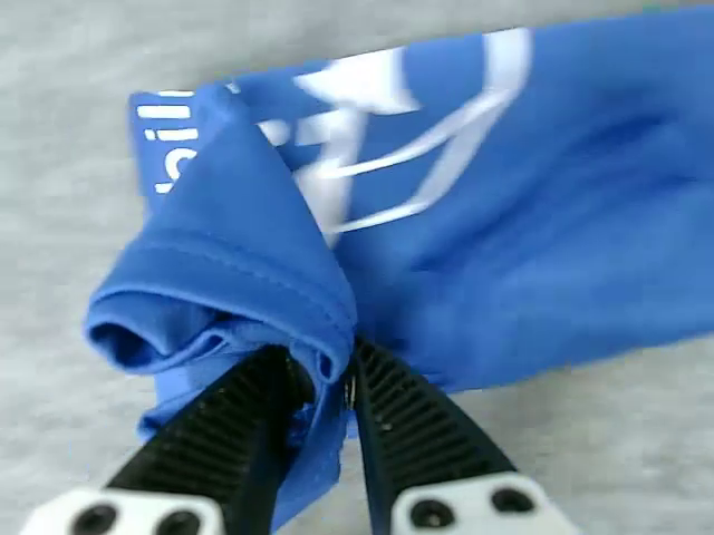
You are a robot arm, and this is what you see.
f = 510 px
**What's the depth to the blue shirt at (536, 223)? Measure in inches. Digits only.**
6.4

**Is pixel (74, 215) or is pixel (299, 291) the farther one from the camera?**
pixel (74, 215)

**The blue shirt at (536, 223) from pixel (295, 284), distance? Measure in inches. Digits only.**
3.4

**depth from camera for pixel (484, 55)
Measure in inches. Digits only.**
5.9

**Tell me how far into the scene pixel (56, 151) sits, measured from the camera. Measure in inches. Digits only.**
7.1

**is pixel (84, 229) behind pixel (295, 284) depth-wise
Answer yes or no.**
yes

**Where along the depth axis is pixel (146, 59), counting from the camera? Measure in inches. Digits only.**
6.8

